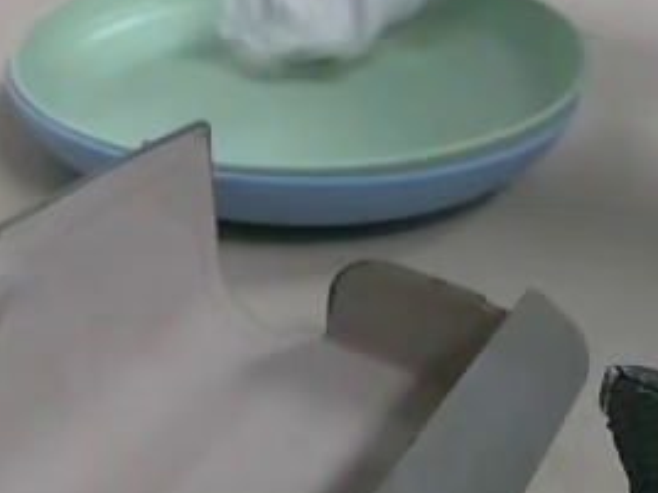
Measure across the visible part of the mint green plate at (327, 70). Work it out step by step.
True span ≈ 18.7 cm
Edges: (16, 57), (580, 81)
Apparent span = √((580 - 16)² + (81 - 57)²) = 565 px
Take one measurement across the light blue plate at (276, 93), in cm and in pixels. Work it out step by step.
True span ≈ 17.7 cm
Edges: (6, 82), (575, 107)
Apparent span = √((575 - 6)² + (107 - 82)²) = 570 px
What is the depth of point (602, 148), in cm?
33.2
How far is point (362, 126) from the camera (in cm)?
32.6
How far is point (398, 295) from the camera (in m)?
0.22
